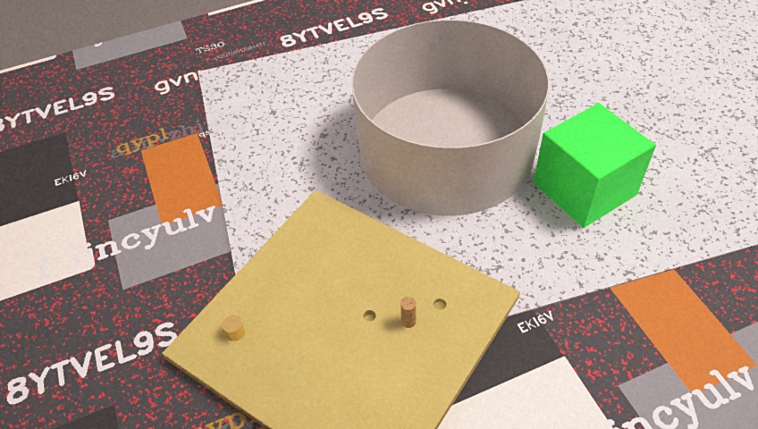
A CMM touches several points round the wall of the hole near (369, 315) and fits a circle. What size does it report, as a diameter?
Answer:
0.8cm.
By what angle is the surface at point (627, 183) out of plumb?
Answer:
0 deg.
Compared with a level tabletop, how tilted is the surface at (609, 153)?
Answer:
0 deg.
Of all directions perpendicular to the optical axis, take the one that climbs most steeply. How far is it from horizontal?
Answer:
39 deg.
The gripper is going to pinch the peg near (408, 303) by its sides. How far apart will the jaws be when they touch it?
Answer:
0.9cm.
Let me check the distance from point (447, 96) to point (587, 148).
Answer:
14.7cm.
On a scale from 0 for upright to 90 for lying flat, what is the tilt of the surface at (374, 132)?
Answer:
0 deg.
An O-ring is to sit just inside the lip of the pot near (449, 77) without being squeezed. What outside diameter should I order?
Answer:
13.4cm.
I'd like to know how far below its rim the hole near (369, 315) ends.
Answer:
0.5cm.
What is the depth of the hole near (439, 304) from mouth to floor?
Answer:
0.4cm.
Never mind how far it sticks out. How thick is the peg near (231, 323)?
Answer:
1.2cm.
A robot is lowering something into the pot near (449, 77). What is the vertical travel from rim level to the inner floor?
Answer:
6.6cm.
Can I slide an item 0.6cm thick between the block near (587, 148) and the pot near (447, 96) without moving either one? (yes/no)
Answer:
No.
